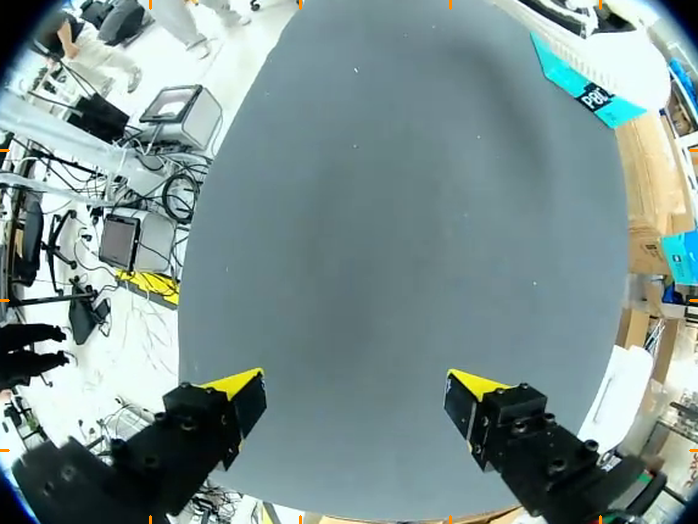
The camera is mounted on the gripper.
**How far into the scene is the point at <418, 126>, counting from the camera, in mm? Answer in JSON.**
{"answer_mm": 267}

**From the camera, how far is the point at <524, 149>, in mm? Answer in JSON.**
{"answer_mm": 268}

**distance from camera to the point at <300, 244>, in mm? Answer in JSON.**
{"answer_mm": 263}

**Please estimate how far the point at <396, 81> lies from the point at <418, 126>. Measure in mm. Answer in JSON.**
{"answer_mm": 77}

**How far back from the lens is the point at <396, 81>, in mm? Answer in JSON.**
{"answer_mm": 269}

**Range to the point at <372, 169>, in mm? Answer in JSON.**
{"answer_mm": 266}

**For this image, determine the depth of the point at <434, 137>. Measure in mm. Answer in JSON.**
{"answer_mm": 267}

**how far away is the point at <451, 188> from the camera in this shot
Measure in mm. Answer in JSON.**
{"answer_mm": 265}

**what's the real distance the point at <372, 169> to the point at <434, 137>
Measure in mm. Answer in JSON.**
{"answer_mm": 90}

